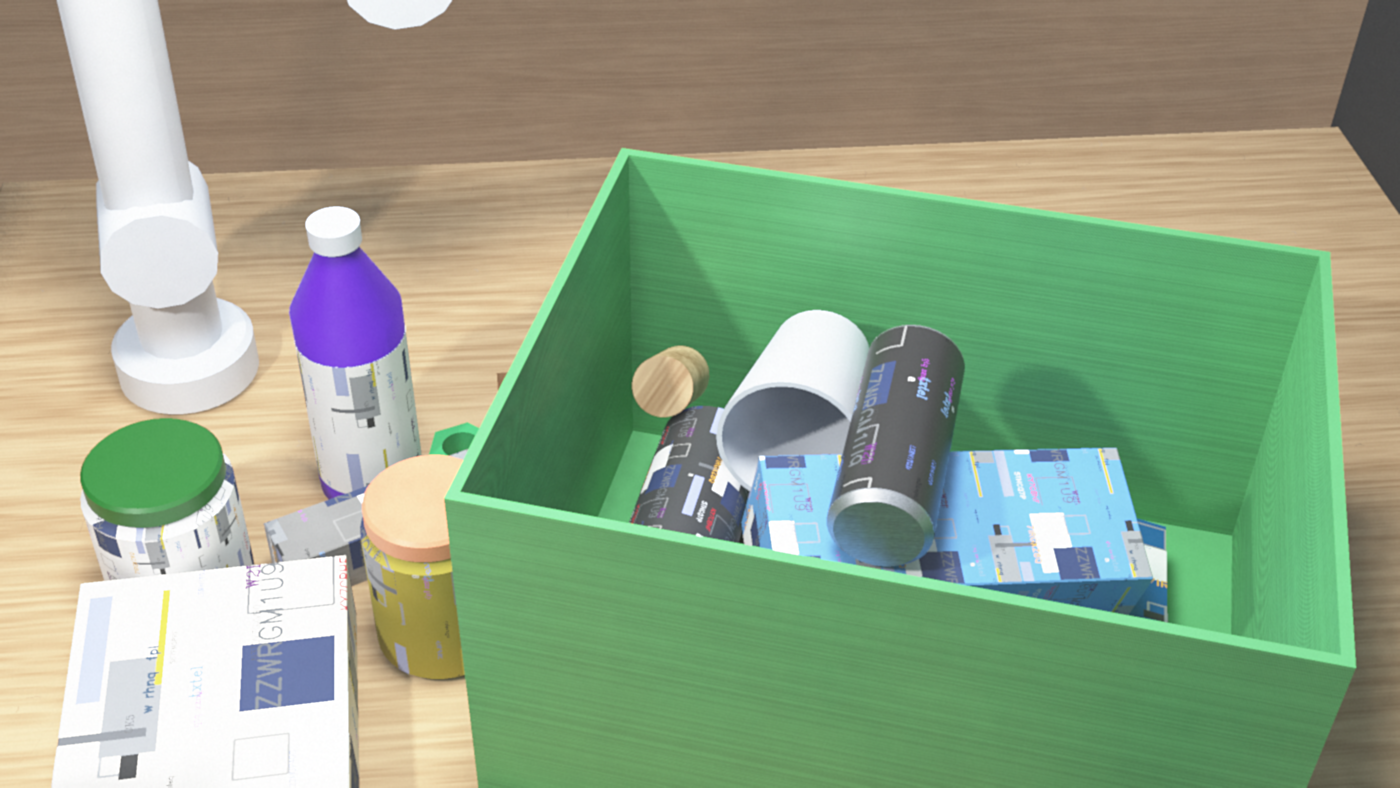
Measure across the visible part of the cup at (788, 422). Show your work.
True size ≈ 11.4 cm
Edge pixels: (745, 486), (855, 325)
Apparent size = √((855 − 745)² + (486 − 325)²) = 195 px
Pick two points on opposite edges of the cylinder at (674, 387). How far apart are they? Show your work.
True size ≈ 3.4 cm
Edge pixels: (657, 355), (685, 407)
Apparent size = √((685 − 657)² + (407 − 355)²) = 59 px
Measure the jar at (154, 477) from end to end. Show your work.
True size ≈ 9.2 cm
Edge pixels: (142, 421), (176, 573)
Apparent size = √((176 − 142)² + (573 − 421)²) = 156 px
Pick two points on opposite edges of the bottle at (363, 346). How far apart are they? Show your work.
True size ≈ 6.4 cm
Edge pixels: (298, 359), (406, 339)
Apparent size = √((406 − 298)² + (359 − 339)²) = 110 px
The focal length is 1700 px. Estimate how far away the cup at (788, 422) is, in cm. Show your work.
Depth = focal length × true size ÷ apparent size = 1700 × 11.4 ÷ 195 = 99.4 cm
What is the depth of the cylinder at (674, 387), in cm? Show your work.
Depth = focal length × true size ÷ apparent size = 1700 × 3.4 ÷ 59 = 98.0 cm
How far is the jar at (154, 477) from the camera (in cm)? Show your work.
Depth = focal length × true size ÷ apparent size = 1700 × 9.2 ÷ 156 = 100.3 cm
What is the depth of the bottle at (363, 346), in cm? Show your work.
Depth = focal length × true size ÷ apparent size = 1700 × 6.4 ÷ 110 = 98.9 cm
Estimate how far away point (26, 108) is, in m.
2.65
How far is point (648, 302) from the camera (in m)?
1.06
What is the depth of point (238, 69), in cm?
274.7
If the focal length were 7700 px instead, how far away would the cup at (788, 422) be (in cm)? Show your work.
Depth = focal length × true size ÷ apparent size = 7700 × 11.4 ÷ 195 = 450.2 cm
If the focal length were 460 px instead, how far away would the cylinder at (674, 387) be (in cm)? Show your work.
Depth = focal length × true size ÷ apparent size = 460 × 3.4 ÷ 59 = 26.5 cm
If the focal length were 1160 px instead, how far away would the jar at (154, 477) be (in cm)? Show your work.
Depth = focal length × true size ÷ apparent size = 1160 × 9.2 ÷ 156 = 68.4 cm
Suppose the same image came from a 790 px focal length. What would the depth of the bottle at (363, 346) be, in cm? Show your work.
Depth = focal length × true size ÷ apparent size = 790 × 6.4 ÷ 110 = 46.0 cm
